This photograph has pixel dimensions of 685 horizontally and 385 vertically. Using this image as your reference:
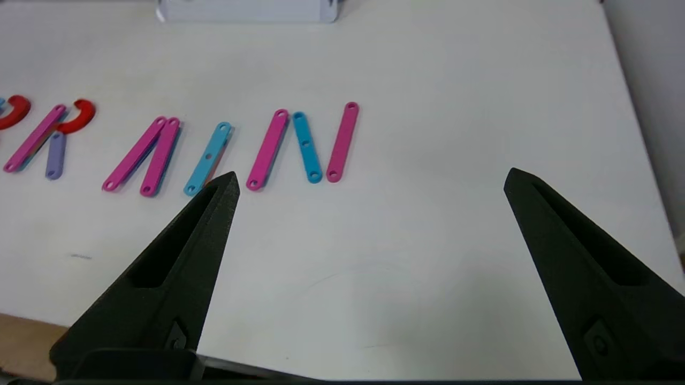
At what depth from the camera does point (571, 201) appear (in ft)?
1.197

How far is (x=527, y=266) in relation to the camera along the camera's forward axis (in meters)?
0.335

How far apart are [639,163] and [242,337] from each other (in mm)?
458

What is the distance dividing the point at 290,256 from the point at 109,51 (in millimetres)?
534

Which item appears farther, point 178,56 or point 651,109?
point 178,56

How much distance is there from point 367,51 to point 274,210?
290mm

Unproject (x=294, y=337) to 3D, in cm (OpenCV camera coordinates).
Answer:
(-4.7, 13.2, 32.6)

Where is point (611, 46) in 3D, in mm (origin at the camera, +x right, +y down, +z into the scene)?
(366, -207, 474)

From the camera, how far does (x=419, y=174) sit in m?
0.401

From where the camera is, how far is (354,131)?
44.5cm

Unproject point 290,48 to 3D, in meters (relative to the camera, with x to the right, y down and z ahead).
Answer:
(-0.085, -0.233, 0.546)

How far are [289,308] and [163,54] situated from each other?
495 mm

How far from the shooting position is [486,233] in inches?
14.03

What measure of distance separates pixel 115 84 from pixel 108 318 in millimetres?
618

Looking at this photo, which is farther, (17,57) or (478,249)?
(17,57)

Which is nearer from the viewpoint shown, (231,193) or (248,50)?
(231,193)

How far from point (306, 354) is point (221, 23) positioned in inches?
22.21

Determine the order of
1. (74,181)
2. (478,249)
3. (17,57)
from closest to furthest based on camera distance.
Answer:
(478,249)
(74,181)
(17,57)

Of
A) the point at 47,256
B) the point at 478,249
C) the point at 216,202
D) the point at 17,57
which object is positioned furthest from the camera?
the point at 17,57

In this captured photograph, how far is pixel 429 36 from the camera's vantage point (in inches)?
20.65

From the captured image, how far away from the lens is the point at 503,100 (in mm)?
444

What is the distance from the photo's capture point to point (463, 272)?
339 millimetres

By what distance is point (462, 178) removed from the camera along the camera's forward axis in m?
0.392
